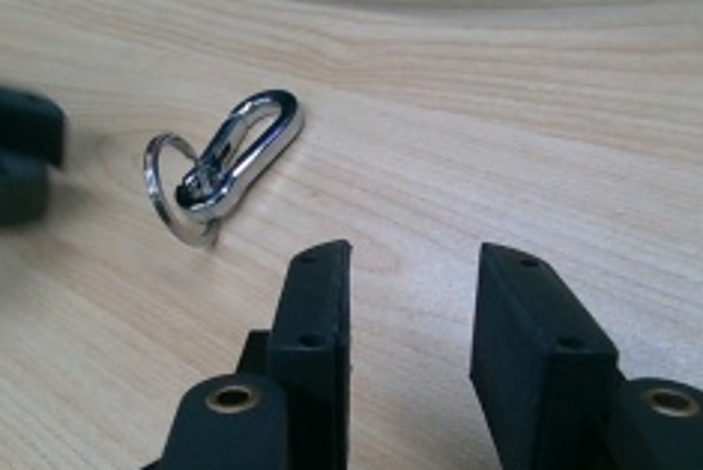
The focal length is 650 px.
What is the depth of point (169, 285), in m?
0.172
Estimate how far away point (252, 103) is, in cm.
19.4
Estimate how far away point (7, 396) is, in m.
0.168
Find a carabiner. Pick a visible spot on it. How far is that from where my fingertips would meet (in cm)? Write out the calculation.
Where the fingertips would meet: pixel (411, 325), depth ~ 11.2 cm
Carabiner: pixel (222, 175), depth ~ 18.0 cm
Ahead = object depth - fingertip depth = 18.0 - 11.2 = 6.8 cm
Right of the fingertips ~ -4.7 cm
Down from the fingertips ~ -3.7 cm
Straight-line distance = sqrt(ahead**2 + right**2 + down**2) = sqrt(6.8**2 + (-4.7)**2 + (-3.7)**2) = 9.1 cm
